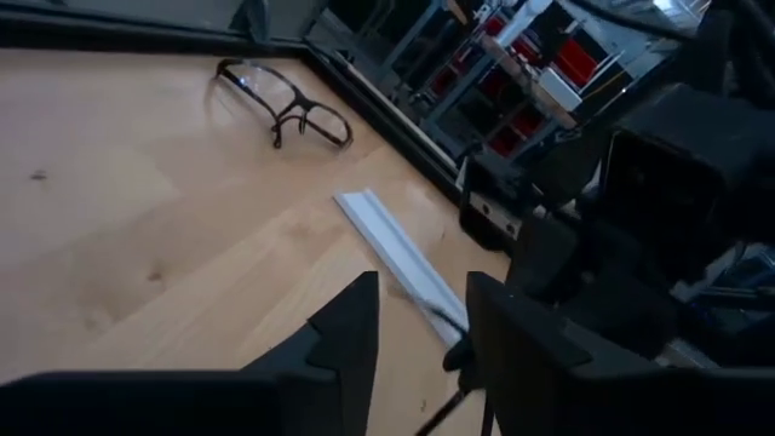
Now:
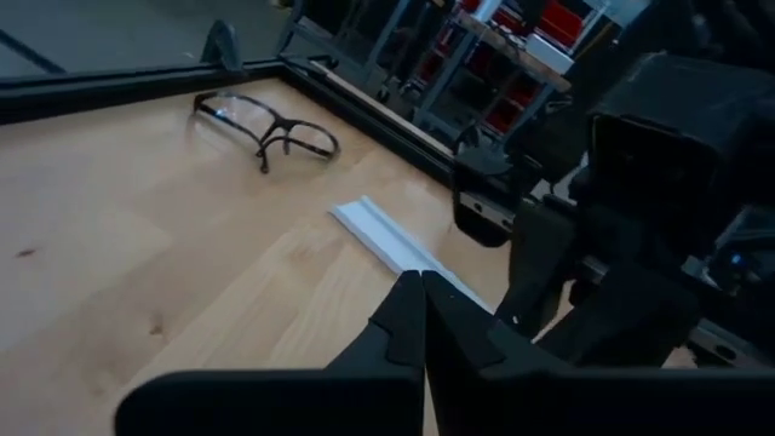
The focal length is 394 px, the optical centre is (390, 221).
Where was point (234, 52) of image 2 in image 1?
[265, 26]
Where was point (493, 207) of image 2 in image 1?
[499, 211]
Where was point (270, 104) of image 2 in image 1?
[294, 82]
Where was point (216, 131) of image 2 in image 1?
[235, 98]
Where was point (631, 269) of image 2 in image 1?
[629, 292]
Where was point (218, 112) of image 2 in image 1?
[241, 79]
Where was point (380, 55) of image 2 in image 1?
[397, 60]
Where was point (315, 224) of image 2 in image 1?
[318, 206]
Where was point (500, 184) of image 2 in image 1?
[509, 190]
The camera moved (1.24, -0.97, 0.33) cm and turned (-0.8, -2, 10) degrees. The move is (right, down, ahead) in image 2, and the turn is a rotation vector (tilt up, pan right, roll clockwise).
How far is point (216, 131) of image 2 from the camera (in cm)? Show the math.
Match in image 1: (235, 98)
Lens distortion: small
With the camera's turn undone = (235, 98) rotated by (0.8, 2, -10) degrees = (231, 121)
Shift in x = 231 − 216 = 15 px
Pixels from centre = 231 − 390 = -159 px
Depth = (focal length × move right − pixels from centre × move ahead) ÷ shift = (394 × 1.24 − (-159) × 0.33) ÷ 15 = (488.56 − (-52.47)) ÷ 15 = 541.03 ÷ 15 = 36.1 cm
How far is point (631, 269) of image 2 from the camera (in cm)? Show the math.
Match in image 1: (629, 292)
Lens distortion: small
With the camera's turn undone = (629, 292) rotated by (0.8, 2, -10) degrees = (656, 243)
Shift in y = 243 − 269 = -26 px
Pixels from centre = 243 − 221 = 22 px
Depth = (focal length × move down − pixels from centre × move ahead) ÷ shift = (394 × (-0.97) − 22 × 0.33) ÷ (-26) = (-382.18 − 7.26) ÷ (-26) = -389.44 ÷ (-26) = 15.0 cm
